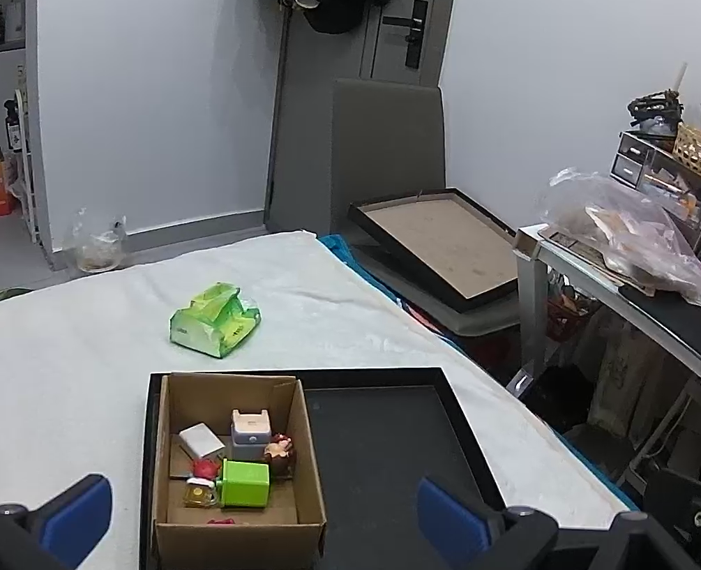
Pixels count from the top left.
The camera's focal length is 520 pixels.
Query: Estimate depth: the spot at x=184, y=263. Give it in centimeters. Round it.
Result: roughly 94 cm
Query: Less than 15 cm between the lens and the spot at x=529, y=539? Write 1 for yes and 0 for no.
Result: 1
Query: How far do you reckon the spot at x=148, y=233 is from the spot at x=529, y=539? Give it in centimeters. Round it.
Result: roughly 194 cm
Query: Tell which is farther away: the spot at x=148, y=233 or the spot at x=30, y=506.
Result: the spot at x=148, y=233
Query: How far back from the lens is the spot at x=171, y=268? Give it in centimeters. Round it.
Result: roughly 92 cm
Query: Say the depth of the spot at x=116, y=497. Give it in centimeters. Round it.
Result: roughly 49 cm
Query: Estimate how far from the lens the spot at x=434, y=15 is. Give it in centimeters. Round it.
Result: roughly 130 cm
